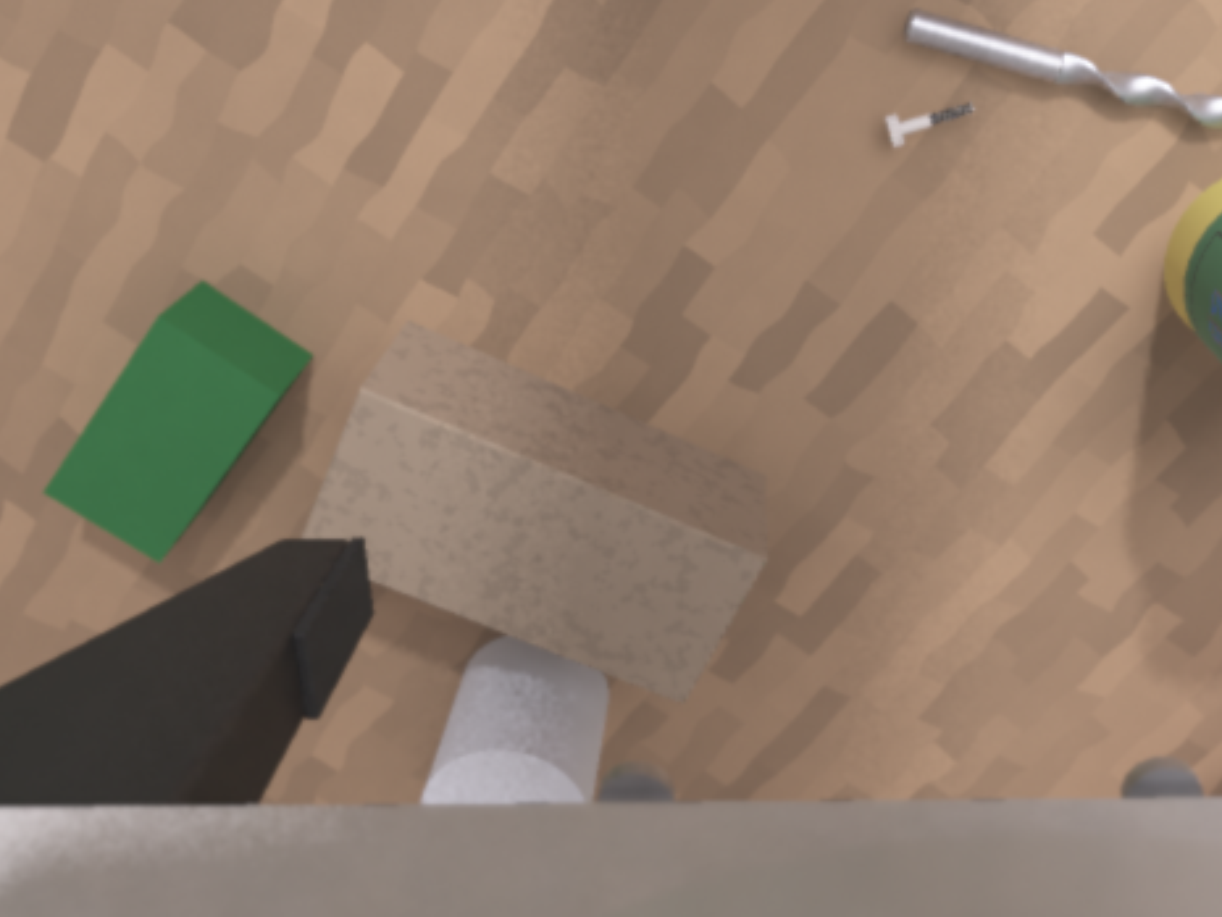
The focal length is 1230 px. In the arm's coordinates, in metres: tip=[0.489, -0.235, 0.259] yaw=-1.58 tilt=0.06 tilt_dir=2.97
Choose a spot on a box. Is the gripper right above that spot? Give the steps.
Box: pixel (542, 513)
Where the gripper would land: (787, 165)
Error right in the image ≈ -0.056 m
Error up in the image ≈ -0.070 m
Image right, in the arm's axes = (cos(yaw), sin(yaw)) = (cos(-1.58), sin(-1.58)) = (-0.009, -1.000)
Image up, in the arm's axes = (-sin(yaw), cos(yaw)) = (1.000, -0.009)
Move = error right × image right + error up × image up = -0.056 × (-0.009, -1.000) + (-0.070) × (1.000, -0.009) = (-0.069, 0.057) m
New position = tip + move = (0.489, -0.235) + (-0.069, 0.057) = (0.420, -0.178) m
Length of the move = √((-0.069)² + 0.057²) = 0.089 m
Lined up (within 0.02 m)? 0.089 ≥ 0.02, so no
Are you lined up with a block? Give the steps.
Block: pixel (177, 421)
Where the gripper would land: (787, 165)
Error right in the image ≈ -0.145 m
Error up in the image ≈ -0.054 m
Image right, in the arm's axes = (cos(yaw), sin(yaw)) = (cos(-1.58), sin(-1.58)) = (-0.009, -1.000)
Image up, in the arm's axes = (-sin(yaw), cos(yaw)) = (1.000, -0.009)
Move = error right × image right + error up × image up = -0.145 × (-0.009, -1.000) + (-0.054) × (1.000, -0.009) = (-0.053, 0.145) m
New position = tip + move = (0.489, -0.235) + (-0.053, 0.145) = (0.436, -0.090) m
Length of the move = √((-0.053)² + 0.145²) = 0.154 m
Lined up (within 0.02 m)? 0.154 ≥ 0.02, so no
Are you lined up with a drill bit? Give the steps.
Drill bit: pixel (1063, 67)
Where the gripper would land: (787, 165)
Error right in the image ≈ 0.062 m
Error up in the image ≈ 0.023 m
Image right, in the arm's axes = (cos(yaw), sin(yaw)) = (cos(-1.58), sin(-1.58)) = (-0.009, -1.000)
Image up, in the arm's axes = (-sin(yaw), cos(yaw)) = (1.000, -0.009)
Move = error right × image right + error up × image up = 0.062 × (-0.009, -1.000) + 0.023 × (1.000, -0.009) = (0.022, -0.062) m
New position = tip + move = (0.489, -0.235) + (0.022, -0.062) = (0.511, -0.297) m
Length of the move = √(0.022² + (-0.062)²) = 0.066 m
Lined up (within 0.02 m)? 0.066 ≥ 0.02, so no
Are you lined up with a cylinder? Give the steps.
Cylinder: pixel (521, 729)
Where the gripper would land: (787, 165)
Error right in the image ≈ -0.067 m
Error up in the image ≈ -0.133 m
Image right, in the arm's axes = (cos(yaw), sin(yaw)) = (cos(-1.58), sin(-1.58)) = (-0.009, -1.000)
Image up, in the arm's axes = (-sin(yaw), cos(yaw)) = (1.000, -0.009)
Move = error right × image right + error up × image up = -0.067 × (-0.009, -1.000) + (-0.133) × (1.000, -0.009) = (-0.132, 0.068) m
New position = tip + move = (0.489, -0.235) + (-0.132, 0.068) = (0.357, -0.167) m
Length of the move = √((-0.132)² + 0.068²) = 0.148 m
Lined up (within 0.02 m)? 0.148 ≥ 0.02, so no
